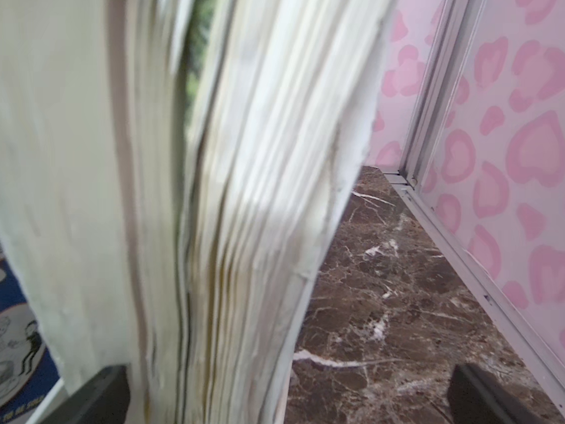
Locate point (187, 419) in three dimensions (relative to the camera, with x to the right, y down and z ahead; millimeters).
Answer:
(-27, 55, 99)

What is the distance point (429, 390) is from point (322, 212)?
21.8 cm

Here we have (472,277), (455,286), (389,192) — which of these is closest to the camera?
(455,286)

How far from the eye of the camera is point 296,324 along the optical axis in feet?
0.291

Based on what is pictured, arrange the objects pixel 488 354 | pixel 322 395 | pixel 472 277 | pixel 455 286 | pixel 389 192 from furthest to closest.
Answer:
pixel 389 192 > pixel 472 277 > pixel 455 286 > pixel 488 354 > pixel 322 395

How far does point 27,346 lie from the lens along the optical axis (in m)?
0.141

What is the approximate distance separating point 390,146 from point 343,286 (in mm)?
293

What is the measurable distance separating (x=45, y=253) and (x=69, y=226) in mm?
13

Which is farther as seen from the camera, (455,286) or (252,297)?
(455,286)

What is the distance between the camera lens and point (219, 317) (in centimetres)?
7.6

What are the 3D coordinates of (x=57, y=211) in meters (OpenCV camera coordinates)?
(-0.046, 0.000, 0.069)

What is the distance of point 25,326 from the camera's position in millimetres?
138

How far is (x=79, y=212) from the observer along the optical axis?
0.068 metres

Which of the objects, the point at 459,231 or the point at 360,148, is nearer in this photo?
the point at 360,148

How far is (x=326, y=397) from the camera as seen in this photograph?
0.221 metres

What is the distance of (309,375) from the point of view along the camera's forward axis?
232 millimetres

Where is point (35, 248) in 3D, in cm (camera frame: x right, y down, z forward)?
(-5.7, 0.8, 7.8)

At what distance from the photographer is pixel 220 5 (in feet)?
0.149

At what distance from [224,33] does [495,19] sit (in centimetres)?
47.6

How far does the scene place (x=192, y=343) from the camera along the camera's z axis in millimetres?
82

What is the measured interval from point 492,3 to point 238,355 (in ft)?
1.615

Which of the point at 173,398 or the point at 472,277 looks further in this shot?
the point at 472,277

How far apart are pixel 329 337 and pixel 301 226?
210 millimetres
